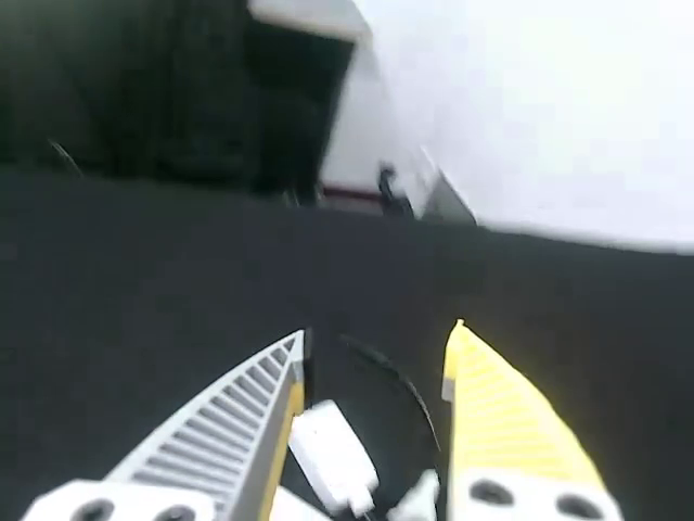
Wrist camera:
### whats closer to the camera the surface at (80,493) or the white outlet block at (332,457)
It looks like the surface at (80,493) is nearer.

